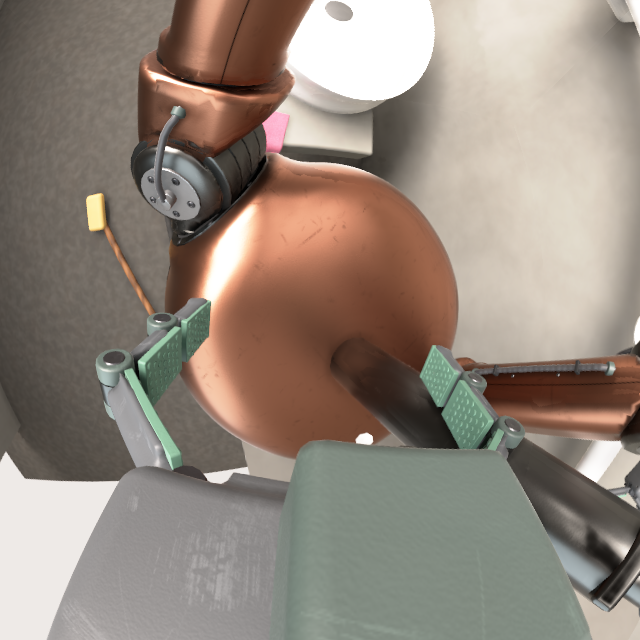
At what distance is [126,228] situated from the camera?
3.758 feet

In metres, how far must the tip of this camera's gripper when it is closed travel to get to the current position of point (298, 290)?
0.08

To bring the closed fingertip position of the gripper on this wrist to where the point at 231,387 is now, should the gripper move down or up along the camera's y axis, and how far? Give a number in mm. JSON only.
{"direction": "down", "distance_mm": 47}

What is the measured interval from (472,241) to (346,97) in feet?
2.04

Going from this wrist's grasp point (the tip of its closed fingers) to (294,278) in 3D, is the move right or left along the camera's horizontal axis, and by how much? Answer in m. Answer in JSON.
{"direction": "left", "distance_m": 0.022}

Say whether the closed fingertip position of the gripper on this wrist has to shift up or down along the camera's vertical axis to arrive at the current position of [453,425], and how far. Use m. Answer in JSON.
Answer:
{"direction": "down", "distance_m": 0.042}

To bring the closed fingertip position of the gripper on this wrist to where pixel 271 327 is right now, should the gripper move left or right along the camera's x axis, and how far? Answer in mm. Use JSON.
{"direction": "left", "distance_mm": 42}

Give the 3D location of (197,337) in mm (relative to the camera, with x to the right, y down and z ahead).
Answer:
(-68, 10, 149)

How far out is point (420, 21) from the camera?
1.822 feet

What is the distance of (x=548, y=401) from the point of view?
0.681 ft

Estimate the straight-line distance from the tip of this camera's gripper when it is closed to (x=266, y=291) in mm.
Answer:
81

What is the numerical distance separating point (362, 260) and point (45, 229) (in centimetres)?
166.6

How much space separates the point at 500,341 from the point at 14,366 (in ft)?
8.30

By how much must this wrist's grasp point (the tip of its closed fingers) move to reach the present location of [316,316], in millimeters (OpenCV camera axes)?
(-4, -16, 82)

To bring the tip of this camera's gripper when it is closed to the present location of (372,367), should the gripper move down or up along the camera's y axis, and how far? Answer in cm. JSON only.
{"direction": "down", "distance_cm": 2.6}

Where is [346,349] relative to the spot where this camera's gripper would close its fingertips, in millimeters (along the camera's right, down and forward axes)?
(23, 14, 92)

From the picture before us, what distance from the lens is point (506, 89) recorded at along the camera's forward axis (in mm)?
556

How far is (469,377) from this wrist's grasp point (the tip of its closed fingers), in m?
0.09

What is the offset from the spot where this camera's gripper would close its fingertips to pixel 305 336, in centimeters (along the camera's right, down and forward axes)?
(-1.4, 0.2, 8.3)

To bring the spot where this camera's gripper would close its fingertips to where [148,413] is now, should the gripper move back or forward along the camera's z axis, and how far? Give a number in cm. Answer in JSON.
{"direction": "back", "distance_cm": 9.9}
